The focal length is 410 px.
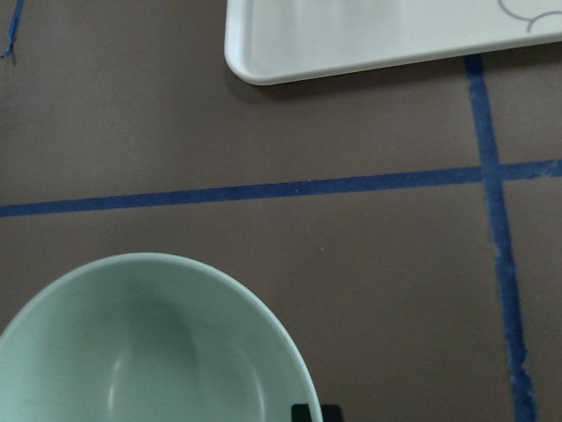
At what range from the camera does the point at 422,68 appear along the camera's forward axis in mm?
255

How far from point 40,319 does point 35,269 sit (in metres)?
0.128

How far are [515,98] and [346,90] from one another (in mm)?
99

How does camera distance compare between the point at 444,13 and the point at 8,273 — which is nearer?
the point at 444,13

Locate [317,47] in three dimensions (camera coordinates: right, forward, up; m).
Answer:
(0.023, 0.268, 0.107)

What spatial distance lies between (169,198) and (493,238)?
202mm

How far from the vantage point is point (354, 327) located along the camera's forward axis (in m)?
0.222

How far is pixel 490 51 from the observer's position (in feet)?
0.802

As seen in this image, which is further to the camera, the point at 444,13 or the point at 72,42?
the point at 72,42

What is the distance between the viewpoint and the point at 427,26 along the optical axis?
0.825ft

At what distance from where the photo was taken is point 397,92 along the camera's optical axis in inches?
10.01

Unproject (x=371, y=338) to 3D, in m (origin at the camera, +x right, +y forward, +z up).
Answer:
(0.048, 0.219, -0.070)

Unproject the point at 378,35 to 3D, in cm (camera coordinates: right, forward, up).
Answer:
(6.1, 25.7, 11.0)

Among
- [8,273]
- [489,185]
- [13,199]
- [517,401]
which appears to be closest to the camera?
[517,401]

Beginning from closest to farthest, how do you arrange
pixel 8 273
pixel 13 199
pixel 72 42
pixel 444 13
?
pixel 444 13 → pixel 8 273 → pixel 13 199 → pixel 72 42

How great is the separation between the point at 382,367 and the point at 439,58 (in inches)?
7.30

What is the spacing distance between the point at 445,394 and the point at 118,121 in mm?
283

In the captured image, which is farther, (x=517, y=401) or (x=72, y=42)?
(x=72, y=42)

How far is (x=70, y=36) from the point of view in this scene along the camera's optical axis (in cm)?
34.2

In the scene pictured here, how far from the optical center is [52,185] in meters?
0.309

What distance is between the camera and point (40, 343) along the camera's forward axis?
19.0 cm

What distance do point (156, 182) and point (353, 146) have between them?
0.138 m

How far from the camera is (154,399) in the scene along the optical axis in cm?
21.5
